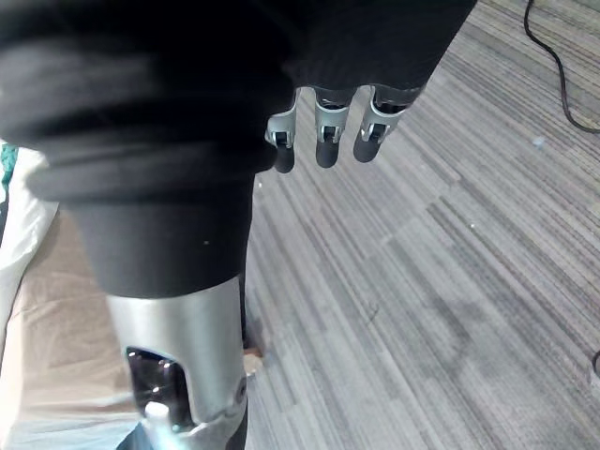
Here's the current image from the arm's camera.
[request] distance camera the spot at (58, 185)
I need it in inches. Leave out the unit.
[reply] 1.7
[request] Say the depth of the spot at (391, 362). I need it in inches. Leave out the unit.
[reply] 26.2
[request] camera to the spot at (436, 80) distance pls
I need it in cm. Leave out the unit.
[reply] 68.0
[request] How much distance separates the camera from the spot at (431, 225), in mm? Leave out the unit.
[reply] 641
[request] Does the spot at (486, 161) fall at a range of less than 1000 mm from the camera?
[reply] yes
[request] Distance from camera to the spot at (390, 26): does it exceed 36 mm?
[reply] yes
